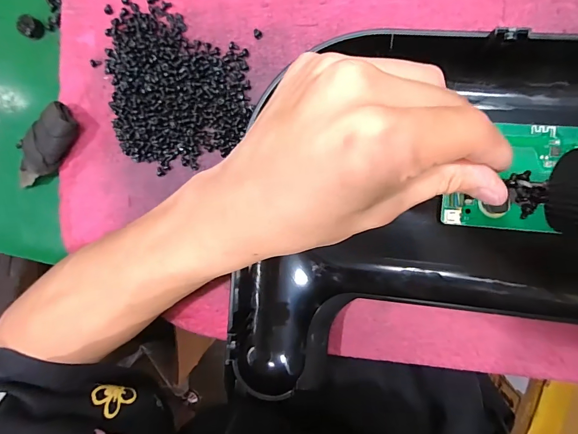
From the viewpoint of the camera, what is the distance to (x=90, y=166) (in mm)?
250

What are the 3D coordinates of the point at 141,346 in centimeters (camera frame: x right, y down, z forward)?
(-34.7, 30.4, 84.4)

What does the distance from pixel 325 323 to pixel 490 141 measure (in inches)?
5.43

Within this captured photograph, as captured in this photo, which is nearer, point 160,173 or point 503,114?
point 503,114

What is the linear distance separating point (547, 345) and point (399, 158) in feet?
0.619

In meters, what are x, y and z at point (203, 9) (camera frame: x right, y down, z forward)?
(-0.055, -0.135, 0.235)

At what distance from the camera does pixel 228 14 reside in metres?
0.232

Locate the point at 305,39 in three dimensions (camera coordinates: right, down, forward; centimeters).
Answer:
(1.0, -11.2, 22.8)

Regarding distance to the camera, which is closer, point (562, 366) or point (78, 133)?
point (562, 366)

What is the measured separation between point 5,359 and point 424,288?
27.0 centimetres

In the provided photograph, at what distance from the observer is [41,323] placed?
224 millimetres

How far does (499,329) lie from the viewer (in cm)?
22.4

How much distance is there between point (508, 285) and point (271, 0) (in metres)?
0.228

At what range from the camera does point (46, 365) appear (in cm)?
23.2

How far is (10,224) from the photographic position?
273 millimetres

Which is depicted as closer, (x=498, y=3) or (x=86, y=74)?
(x=498, y=3)

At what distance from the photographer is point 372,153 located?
0.364 feet

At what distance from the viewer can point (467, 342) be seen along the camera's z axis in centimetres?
22.8

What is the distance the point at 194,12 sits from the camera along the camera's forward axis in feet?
0.773

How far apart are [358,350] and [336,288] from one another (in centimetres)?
4.4

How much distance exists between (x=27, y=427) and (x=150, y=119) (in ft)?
0.652
